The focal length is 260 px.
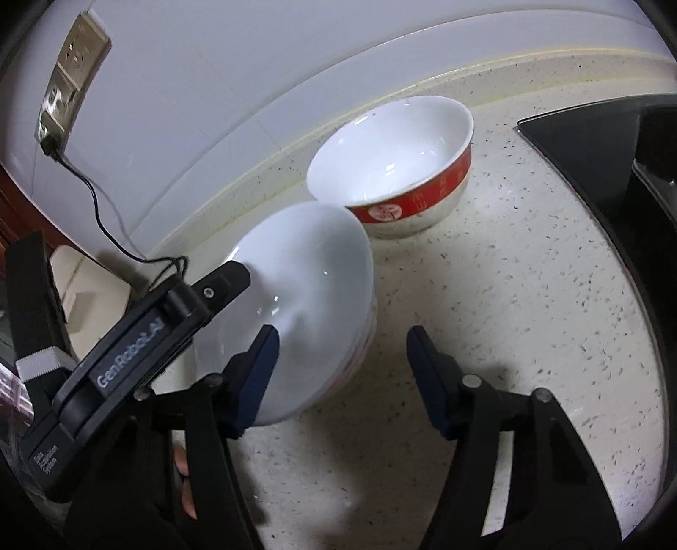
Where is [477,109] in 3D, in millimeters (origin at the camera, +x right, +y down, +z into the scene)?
(137, -163, 201)

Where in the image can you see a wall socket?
(72, 72)

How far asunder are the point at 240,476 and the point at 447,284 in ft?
0.64

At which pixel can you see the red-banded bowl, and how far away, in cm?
[394, 160], 20.6 cm

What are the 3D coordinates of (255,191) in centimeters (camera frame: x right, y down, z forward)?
(-11.7, -10.9, 33.6)

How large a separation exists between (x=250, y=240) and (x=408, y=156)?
14.3 cm

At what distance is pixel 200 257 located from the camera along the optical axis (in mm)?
354

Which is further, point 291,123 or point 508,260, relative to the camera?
point 291,123

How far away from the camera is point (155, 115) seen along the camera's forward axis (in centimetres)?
23.5

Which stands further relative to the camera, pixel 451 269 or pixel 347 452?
pixel 451 269

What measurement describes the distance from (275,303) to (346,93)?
23.7 centimetres

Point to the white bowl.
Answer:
(314, 288)

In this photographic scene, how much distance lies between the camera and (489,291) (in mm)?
124

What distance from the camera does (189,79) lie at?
0.21 metres

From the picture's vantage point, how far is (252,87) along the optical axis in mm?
233

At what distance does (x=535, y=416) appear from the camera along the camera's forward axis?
0.05 metres

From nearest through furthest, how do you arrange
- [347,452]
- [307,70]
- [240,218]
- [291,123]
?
[347,452] → [307,70] → [291,123] → [240,218]

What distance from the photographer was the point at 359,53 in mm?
206

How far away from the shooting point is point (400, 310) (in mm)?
150

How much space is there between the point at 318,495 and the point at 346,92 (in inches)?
13.99
